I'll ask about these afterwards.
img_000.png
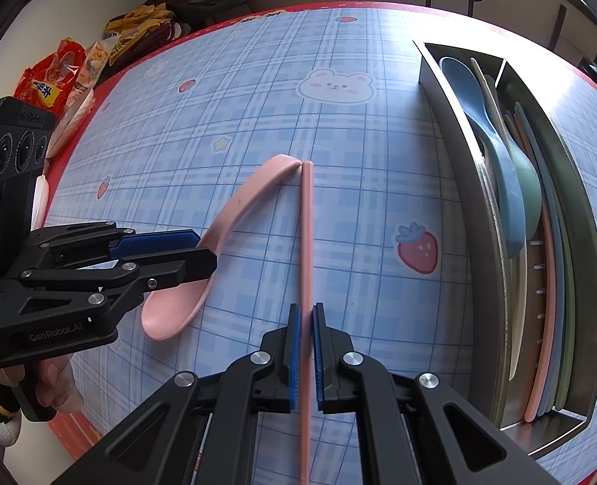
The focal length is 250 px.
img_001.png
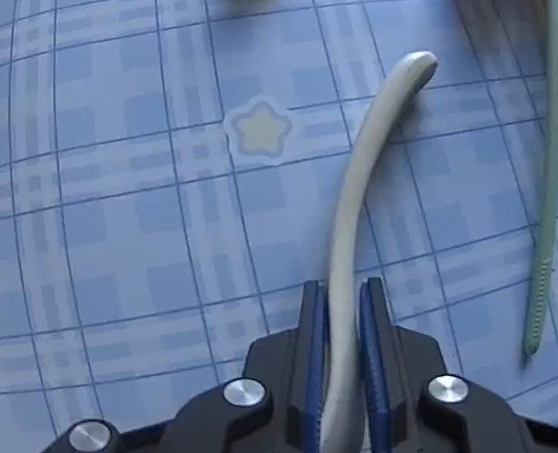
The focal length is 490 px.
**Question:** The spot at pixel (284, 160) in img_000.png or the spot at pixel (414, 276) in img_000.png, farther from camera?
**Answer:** The spot at pixel (284, 160) in img_000.png sits farther back.

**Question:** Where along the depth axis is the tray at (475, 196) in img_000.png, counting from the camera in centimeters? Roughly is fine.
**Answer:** The depth is 10 centimeters.

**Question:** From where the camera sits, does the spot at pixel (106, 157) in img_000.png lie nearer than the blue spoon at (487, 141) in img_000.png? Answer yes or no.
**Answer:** no

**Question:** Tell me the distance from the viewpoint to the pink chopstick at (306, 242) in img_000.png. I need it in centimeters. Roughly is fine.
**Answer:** I'd estimate 14 centimeters.

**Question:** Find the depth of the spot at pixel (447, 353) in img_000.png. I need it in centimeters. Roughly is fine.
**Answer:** Roughly 11 centimeters.

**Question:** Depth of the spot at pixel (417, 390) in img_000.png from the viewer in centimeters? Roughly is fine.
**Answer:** Maybe 6 centimeters.

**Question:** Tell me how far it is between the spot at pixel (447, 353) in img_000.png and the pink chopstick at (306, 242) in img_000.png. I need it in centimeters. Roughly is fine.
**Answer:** Straight line: 10 centimeters.

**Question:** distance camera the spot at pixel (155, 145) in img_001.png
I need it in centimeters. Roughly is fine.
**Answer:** Its depth is about 14 centimeters.

